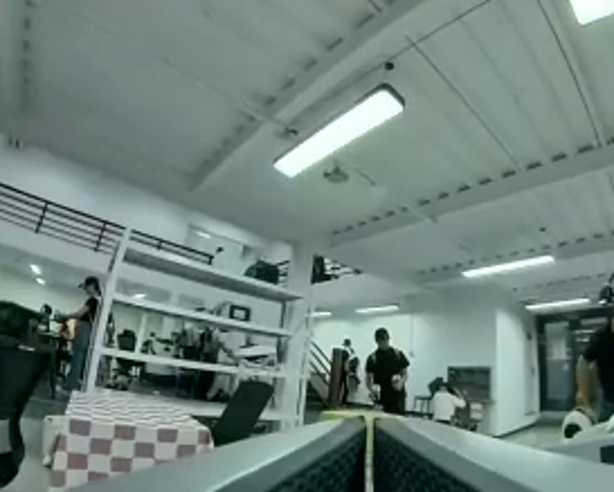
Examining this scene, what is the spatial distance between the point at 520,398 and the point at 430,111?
481.1 cm

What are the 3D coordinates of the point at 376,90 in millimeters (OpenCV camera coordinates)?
(373, -883, 1794)

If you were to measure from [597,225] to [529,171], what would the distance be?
5.533ft

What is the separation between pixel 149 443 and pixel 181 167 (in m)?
2.916

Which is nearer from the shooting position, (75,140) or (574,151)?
(574,151)

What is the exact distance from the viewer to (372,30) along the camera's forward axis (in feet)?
5.464

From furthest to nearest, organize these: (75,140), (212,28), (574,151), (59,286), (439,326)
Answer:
(59,286), (439,326), (75,140), (574,151), (212,28)

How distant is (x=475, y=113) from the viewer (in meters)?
2.196

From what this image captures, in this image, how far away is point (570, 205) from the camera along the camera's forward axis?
298.2cm

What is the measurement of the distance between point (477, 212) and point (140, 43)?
11.546ft

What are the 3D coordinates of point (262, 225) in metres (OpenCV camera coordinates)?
(-0.553, -0.248, 4.184)

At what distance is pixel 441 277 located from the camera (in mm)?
4889

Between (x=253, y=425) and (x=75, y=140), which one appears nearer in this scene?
(x=253, y=425)

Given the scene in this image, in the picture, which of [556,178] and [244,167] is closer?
[556,178]

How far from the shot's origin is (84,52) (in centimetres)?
216.5

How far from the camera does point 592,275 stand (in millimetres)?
4183

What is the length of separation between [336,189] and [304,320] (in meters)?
1.536

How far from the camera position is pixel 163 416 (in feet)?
5.082

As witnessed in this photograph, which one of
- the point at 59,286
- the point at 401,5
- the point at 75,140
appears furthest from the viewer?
the point at 59,286

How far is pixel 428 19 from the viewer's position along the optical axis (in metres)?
1.565

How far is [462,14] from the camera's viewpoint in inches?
60.71

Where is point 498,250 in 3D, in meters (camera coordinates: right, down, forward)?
(2.691, 0.056, 4.308)

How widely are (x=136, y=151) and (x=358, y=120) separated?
2498 millimetres
